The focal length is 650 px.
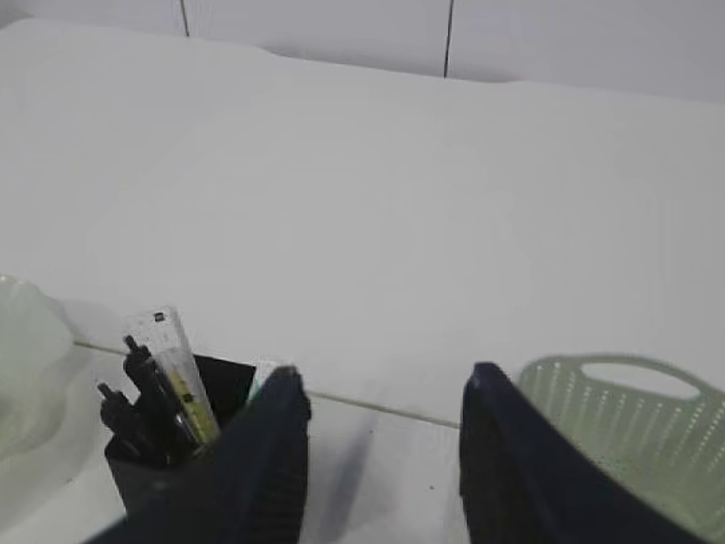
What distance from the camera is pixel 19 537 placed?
417 mm

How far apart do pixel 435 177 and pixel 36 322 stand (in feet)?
1.368

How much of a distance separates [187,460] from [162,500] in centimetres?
31.3

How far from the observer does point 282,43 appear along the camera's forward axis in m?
0.986

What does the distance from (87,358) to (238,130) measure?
371 millimetres

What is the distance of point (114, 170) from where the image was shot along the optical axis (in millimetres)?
730

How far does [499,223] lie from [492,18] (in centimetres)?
36.7

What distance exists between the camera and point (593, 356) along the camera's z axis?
0.405m

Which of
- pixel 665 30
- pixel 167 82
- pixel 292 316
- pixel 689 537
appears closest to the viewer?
pixel 689 537

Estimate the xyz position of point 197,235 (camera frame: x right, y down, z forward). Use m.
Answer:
(-0.160, -0.035, 0.644)

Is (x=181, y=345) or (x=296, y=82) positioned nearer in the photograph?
(x=181, y=345)

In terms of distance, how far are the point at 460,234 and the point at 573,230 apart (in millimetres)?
113

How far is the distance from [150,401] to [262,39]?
0.755 meters

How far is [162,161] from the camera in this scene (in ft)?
2.452

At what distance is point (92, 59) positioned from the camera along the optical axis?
0.955 metres

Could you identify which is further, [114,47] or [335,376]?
[114,47]

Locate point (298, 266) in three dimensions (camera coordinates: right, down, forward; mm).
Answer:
(-59, -5, 608)

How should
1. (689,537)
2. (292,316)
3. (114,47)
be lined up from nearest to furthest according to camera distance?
1. (689,537)
2. (292,316)
3. (114,47)

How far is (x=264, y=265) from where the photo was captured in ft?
2.001

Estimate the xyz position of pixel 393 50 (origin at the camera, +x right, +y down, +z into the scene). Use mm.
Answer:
(46, -323, 943)

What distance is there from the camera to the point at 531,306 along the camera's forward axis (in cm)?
56.8

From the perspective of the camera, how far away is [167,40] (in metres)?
1.008
